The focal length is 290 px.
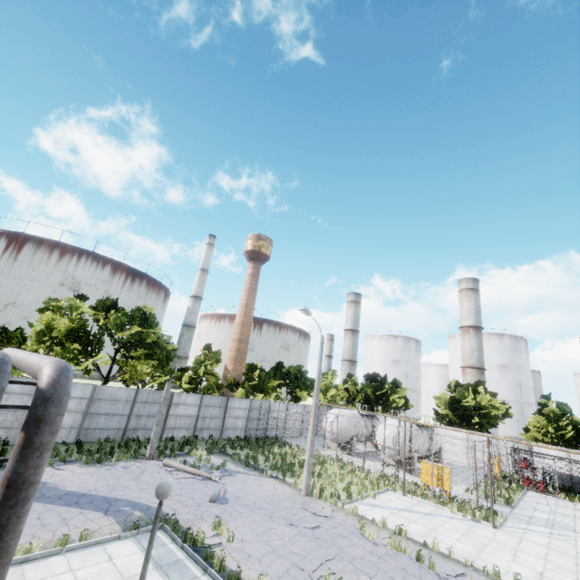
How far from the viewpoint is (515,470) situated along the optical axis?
91.1 ft

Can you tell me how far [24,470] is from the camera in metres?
5.20

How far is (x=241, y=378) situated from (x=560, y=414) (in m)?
55.5

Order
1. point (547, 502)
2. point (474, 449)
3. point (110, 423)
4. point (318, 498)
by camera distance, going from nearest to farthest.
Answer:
point (318, 498)
point (474, 449)
point (110, 423)
point (547, 502)

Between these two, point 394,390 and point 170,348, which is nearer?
point 170,348

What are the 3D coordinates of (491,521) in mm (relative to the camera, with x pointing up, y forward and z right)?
(-12488, 15641, 10875)

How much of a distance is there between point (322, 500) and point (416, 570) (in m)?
5.96

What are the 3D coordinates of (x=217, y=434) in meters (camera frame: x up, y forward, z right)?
(-13.34, 26.77, -6.73)

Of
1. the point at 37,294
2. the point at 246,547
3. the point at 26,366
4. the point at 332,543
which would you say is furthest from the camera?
the point at 37,294

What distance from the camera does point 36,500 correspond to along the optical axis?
1123cm

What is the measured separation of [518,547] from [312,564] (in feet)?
36.3

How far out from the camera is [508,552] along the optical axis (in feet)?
42.6

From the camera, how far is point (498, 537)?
14.4m

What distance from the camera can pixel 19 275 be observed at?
66.5 m

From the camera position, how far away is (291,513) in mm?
13570

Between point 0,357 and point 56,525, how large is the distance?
832 cm

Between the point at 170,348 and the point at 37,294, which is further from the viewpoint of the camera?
the point at 37,294

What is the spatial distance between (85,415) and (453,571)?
2181 cm

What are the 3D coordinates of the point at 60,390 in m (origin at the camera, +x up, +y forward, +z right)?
(-2.00, 5.78, -4.58)

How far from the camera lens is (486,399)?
1436 inches

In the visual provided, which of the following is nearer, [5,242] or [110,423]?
[110,423]

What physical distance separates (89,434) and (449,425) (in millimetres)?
40636

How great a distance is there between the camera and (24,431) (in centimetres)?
536
